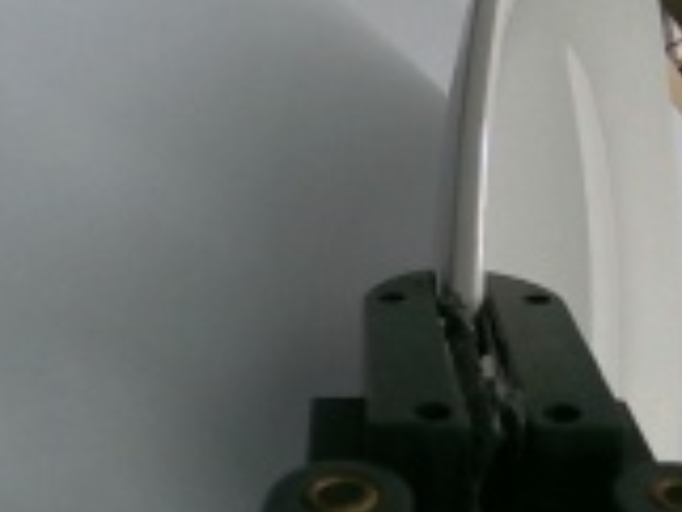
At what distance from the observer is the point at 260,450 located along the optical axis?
6.08 inches

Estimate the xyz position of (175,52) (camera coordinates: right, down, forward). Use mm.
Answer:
(-30, -37, 171)

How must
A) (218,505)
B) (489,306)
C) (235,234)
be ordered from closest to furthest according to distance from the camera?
(489,306) → (218,505) → (235,234)

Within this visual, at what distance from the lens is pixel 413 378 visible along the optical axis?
90 millimetres

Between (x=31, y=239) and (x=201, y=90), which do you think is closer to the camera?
(x=31, y=239)

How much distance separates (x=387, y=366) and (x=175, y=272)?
0.224 feet

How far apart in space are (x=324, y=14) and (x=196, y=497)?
0.122 meters

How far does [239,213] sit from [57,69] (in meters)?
0.040

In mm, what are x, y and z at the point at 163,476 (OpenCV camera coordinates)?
(-26, 33, 138)

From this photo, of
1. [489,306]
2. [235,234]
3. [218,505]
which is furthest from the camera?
[235,234]

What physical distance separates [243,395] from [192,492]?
21mm

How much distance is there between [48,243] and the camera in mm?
136

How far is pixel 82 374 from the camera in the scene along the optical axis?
13.3cm

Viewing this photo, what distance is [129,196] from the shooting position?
15.1cm

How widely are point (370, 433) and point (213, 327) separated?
0.077 m

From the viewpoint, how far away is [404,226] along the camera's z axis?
0.212m

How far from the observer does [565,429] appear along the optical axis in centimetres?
8.0

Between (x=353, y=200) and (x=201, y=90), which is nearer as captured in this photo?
(x=201, y=90)

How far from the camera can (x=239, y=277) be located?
164mm

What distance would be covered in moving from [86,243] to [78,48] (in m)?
0.034

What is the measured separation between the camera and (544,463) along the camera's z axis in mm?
81

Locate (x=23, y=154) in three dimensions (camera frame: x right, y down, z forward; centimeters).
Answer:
(-4.6, -1.5, 13.7)
